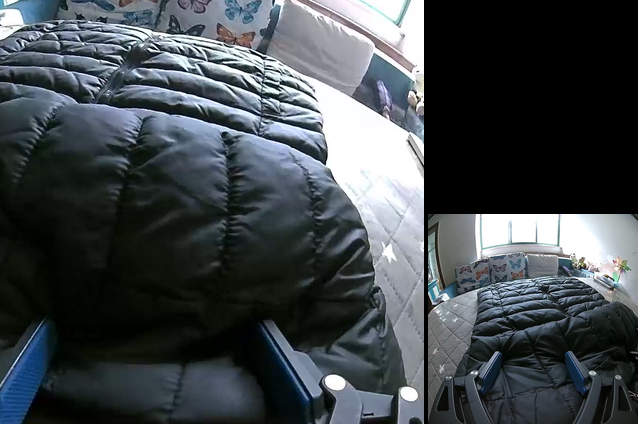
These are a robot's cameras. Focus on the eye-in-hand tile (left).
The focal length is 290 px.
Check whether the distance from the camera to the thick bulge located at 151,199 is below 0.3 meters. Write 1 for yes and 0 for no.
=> 1
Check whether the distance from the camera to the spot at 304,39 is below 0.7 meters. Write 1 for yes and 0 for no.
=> 0
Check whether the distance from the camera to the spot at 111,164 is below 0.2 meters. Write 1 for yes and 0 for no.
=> 1
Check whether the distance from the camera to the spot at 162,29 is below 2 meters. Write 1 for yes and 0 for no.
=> 1
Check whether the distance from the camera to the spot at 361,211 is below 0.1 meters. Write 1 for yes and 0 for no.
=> 0
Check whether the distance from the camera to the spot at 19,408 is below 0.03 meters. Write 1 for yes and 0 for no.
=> 0
